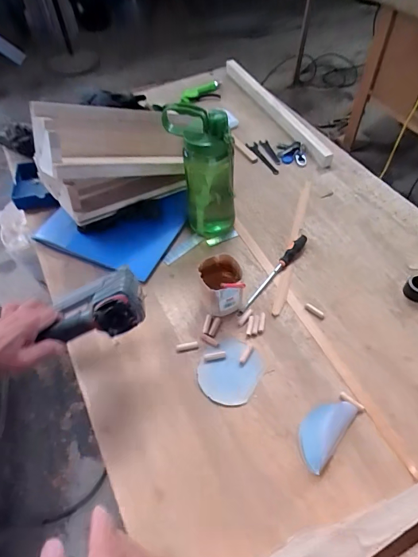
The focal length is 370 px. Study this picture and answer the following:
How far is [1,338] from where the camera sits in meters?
0.470

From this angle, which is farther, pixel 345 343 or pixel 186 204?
pixel 186 204

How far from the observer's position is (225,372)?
25.09 inches

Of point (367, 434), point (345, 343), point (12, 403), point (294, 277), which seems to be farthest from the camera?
point (12, 403)

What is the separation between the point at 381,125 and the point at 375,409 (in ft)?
7.231

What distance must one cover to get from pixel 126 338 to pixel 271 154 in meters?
0.632

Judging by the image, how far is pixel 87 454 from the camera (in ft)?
4.236

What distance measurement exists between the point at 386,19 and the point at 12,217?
203.8 centimetres

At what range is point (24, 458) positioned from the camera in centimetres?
127.6

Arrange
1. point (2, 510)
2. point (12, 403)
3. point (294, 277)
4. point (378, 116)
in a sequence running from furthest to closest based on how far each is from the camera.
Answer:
point (378, 116) > point (12, 403) > point (2, 510) > point (294, 277)

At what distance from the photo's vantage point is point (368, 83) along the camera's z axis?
2.133 meters

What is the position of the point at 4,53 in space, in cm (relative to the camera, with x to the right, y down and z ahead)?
(-119.9, -132.0, 217.1)

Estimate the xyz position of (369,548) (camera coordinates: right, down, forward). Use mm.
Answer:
(198, 332, 455)

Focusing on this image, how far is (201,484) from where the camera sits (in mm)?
540

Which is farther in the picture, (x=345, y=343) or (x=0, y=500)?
(x=0, y=500)

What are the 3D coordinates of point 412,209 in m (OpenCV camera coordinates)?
(0.478, -0.161, 0.868)

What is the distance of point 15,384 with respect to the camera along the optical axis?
138.5cm

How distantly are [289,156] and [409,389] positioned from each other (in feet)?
2.127

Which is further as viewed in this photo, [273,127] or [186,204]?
[273,127]

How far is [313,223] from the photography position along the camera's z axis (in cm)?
84.9

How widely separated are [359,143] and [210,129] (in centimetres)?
208.0

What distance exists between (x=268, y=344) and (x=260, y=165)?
51.2cm

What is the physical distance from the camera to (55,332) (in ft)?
1.730
